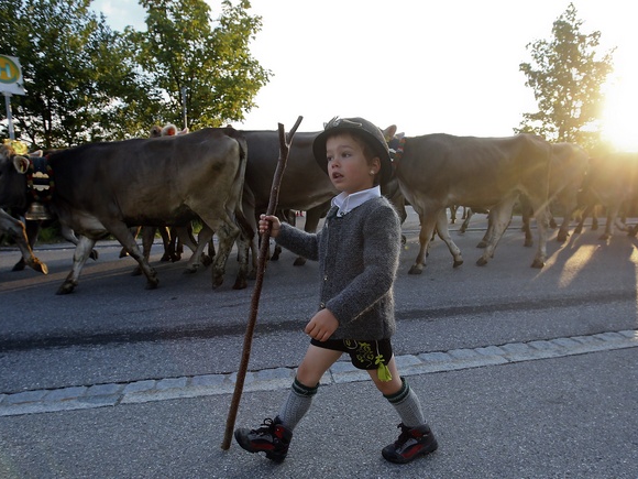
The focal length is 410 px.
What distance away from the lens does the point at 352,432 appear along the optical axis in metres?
2.29

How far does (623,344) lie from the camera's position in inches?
133

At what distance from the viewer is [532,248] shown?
845 cm

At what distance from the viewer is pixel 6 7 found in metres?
12.8

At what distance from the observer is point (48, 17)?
13.3 m

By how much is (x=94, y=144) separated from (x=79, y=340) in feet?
10.2

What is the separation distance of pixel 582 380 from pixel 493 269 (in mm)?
3891

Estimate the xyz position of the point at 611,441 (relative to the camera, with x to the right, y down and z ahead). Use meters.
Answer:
(1.57, 1.08, 2.11)

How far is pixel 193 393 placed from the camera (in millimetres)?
2769

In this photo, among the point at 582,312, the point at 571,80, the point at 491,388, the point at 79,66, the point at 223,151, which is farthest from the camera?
the point at 571,80

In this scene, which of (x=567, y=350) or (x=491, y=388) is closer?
(x=491, y=388)

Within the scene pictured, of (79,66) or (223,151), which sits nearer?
(223,151)

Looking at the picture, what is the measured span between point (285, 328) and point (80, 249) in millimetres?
3348

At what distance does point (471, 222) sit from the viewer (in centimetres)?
1415

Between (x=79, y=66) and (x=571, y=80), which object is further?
(x=571, y=80)

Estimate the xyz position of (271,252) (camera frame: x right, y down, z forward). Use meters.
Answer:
(-0.94, 0.26, 8.31)

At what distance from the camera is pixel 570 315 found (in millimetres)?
4133

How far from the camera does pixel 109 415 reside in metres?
2.55

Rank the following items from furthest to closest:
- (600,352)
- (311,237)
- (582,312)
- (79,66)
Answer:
(79,66)
(582,312)
(600,352)
(311,237)

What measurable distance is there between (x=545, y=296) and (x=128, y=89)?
559 inches

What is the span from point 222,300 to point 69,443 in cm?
279

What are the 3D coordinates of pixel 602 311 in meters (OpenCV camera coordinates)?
(3.06, 0.77, 4.25)

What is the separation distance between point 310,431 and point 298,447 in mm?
152
